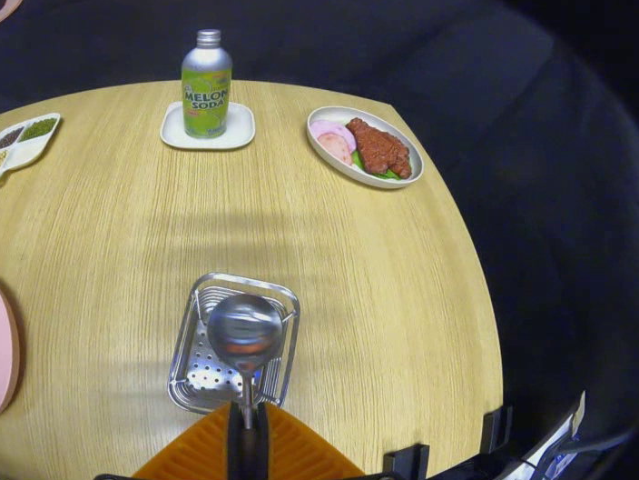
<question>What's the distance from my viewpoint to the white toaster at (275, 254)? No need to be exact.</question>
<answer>I can't find the white toaster in this picture.</answer>
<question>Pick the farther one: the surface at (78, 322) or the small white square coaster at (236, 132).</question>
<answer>The small white square coaster at (236, 132)</answer>
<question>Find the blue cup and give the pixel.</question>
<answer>There isn't a blue cup in this view.</answer>
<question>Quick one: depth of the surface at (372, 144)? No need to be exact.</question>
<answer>45 centimeters</answer>
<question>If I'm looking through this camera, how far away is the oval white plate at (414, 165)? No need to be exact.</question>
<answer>48 centimeters</answer>
